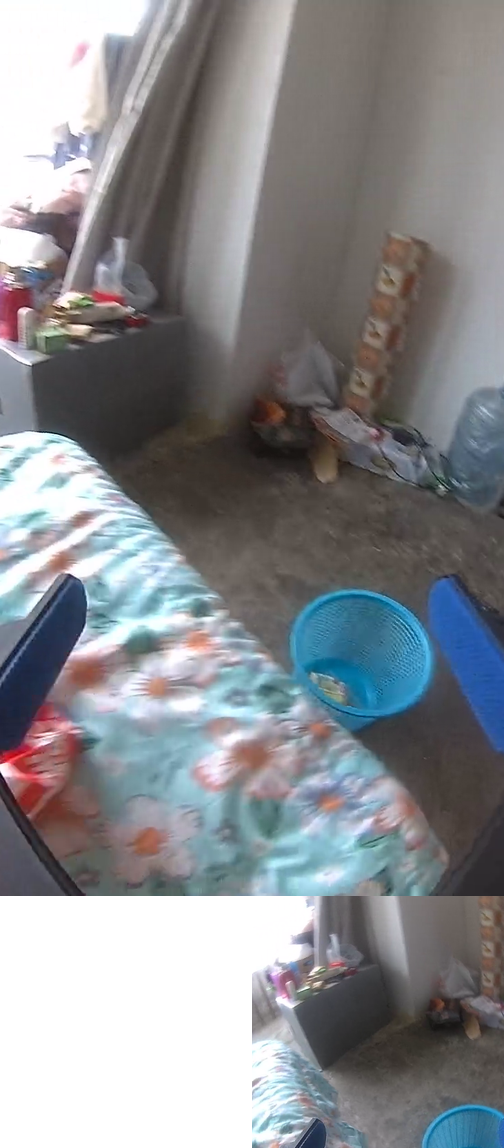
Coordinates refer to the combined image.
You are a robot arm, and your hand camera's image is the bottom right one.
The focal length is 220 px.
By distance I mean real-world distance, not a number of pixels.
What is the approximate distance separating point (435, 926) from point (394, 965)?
0.346m

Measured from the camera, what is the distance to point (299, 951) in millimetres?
1401

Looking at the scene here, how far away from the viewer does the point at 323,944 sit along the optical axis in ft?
4.103

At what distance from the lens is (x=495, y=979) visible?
3.685 feet

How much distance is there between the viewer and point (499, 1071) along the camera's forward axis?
811mm

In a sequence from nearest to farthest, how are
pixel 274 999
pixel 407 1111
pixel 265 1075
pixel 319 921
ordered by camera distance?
pixel 265 1075 → pixel 407 1111 → pixel 319 921 → pixel 274 999

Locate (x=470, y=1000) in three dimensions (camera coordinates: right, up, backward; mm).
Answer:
(530, 141, -1176)

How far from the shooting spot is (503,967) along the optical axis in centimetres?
112.8

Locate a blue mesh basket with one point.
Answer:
(439, 1139)

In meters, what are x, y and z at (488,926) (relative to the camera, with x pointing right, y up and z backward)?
(0.569, 0.559, -0.998)

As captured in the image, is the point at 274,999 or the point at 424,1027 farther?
the point at 274,999

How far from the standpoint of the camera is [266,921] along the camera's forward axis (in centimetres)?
179.6

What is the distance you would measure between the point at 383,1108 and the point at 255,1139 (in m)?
0.654

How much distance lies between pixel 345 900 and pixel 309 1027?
2.648ft

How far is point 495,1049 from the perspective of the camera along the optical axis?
0.938 metres

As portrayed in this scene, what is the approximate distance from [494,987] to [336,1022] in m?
0.928

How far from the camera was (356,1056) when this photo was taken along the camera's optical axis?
1148mm

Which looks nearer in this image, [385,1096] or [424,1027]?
[385,1096]
